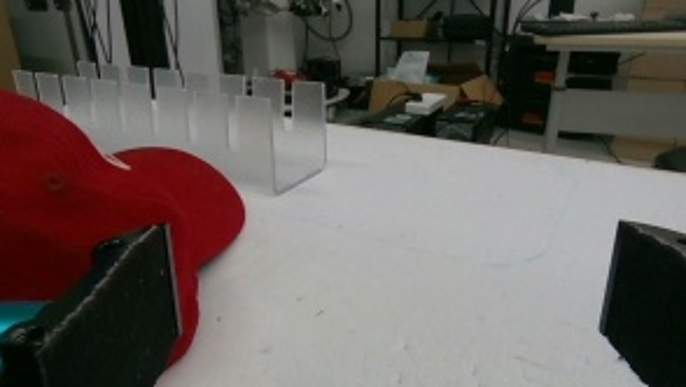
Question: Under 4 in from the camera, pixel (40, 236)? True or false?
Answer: False.

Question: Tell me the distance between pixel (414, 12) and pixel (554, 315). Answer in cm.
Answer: 347.2 cm.

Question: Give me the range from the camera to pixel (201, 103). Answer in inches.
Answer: 14.0 in.

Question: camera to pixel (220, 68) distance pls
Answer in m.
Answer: 2.760 m.

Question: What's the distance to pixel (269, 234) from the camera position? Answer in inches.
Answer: 11.7 in.

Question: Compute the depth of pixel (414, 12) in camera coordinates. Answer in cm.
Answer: 344.0 cm.

